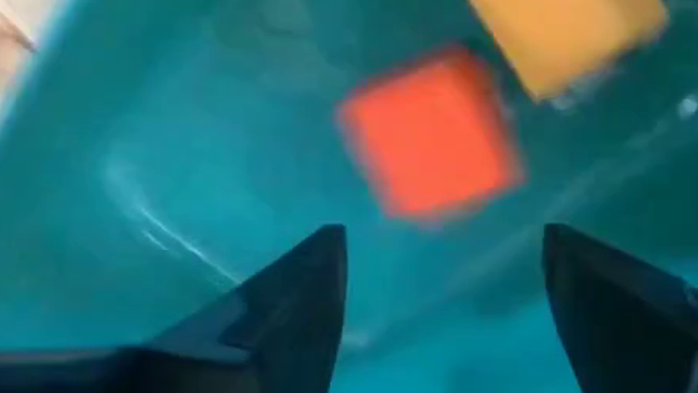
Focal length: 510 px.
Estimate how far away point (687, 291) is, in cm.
7.3
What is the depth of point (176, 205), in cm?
17.3
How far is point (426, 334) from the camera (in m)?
0.176
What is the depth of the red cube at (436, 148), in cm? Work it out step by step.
Actual span: about 3.5 cm
Opposite edges: (404, 71), (463, 210)
Span in pixels = sqrt((463 - 404)^2 + (210 - 71)^2) = 151 px
Distance = focal length * actual span / span in pixels = 510 * 3.5 / 151 = 11.8 cm
